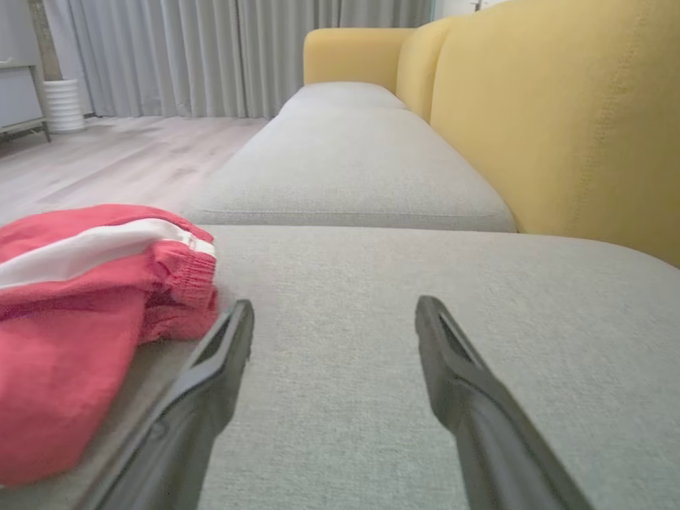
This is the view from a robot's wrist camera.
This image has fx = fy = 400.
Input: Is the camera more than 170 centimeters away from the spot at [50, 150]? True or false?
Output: True
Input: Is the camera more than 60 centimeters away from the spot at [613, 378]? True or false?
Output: False
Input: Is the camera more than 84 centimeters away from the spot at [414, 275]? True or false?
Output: False
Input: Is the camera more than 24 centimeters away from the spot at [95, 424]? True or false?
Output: False
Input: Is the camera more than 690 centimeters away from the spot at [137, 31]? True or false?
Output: False
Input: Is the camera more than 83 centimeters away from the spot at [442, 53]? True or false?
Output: True
